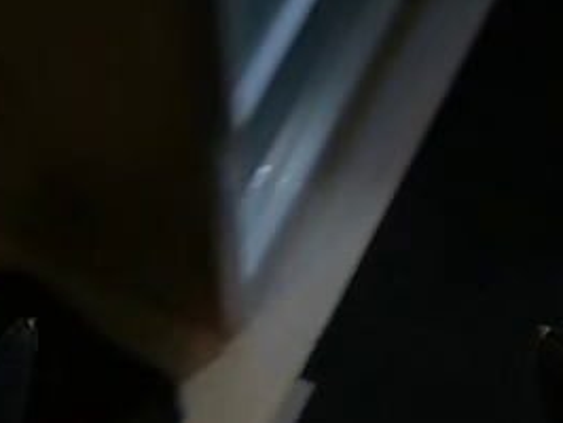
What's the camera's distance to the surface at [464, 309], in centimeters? 73.1 centimeters.
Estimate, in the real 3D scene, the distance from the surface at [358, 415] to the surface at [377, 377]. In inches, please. 1.4 inches.
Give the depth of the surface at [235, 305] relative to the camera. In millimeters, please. 634 millimeters.
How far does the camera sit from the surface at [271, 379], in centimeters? 71.3 centimeters.
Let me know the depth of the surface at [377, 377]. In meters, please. 0.713 meters.
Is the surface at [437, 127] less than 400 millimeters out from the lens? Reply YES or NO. NO.
